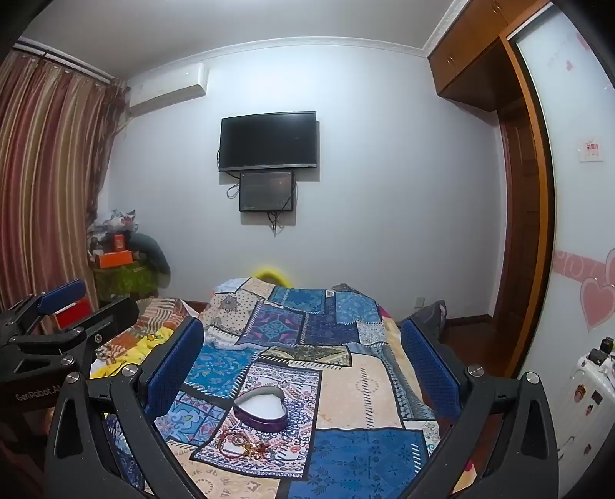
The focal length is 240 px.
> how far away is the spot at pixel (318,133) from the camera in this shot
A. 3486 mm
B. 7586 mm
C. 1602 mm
C. 1602 mm
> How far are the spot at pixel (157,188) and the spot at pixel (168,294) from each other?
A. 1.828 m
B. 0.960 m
B. 0.960 m
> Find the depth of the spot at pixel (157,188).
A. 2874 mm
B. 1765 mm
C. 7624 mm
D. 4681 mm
B. 1765 mm
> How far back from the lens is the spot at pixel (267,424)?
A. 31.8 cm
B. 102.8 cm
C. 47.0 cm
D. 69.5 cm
A. 31.8 cm
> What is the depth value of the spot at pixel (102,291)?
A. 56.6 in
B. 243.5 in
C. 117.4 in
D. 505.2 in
A. 56.6 in
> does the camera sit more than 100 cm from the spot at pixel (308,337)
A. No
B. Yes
A. No
